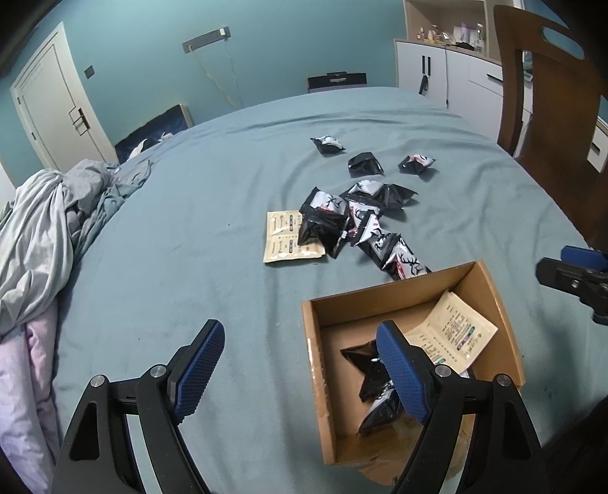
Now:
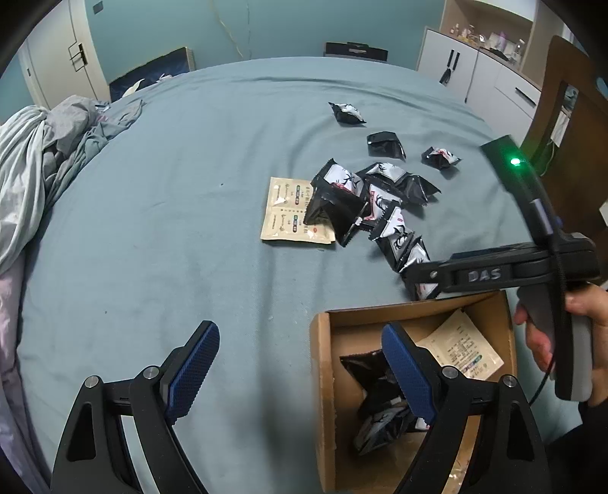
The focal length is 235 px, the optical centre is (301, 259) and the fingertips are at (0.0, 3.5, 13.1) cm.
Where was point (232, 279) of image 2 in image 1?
[244, 297]
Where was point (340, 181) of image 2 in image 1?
[324, 204]
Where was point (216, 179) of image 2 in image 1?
[224, 219]
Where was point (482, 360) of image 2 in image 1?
[475, 331]
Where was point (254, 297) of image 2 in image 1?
[263, 309]
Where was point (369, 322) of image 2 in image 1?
[364, 316]
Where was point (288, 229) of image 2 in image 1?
[285, 251]
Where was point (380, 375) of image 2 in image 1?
[375, 357]
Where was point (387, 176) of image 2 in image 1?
[365, 191]
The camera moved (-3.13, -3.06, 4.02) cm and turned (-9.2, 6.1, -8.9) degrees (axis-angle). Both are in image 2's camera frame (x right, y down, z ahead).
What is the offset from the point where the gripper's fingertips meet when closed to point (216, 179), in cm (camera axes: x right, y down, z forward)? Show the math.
Match in image 1: (224, 219)
Lens distortion: too large to triangulate
Depth: about 29.2 cm
Right of the camera: about -11.6 cm
Down from the camera: about -10.9 cm
Offset = (right, down, depth) - fingertips = (-11.6, -10.9, 29.2) - (0.0, 3.5, 13.1) = (-11.6, -14.4, 16.1) cm
Between the fingers? no
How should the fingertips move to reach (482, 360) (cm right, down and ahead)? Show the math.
Match in image 1: (475, 331)
Lens distortion: too large to triangulate
Depth: about 14.9 cm
Right of the camera: about 16.1 cm
Down from the camera: about 9.0 cm
Offset = (right, down, depth) - fingertips = (16.1, 9.0, 14.9) - (0.0, 3.5, 13.1) = (16.1, 5.5, 1.8) cm
Between the fingers? no
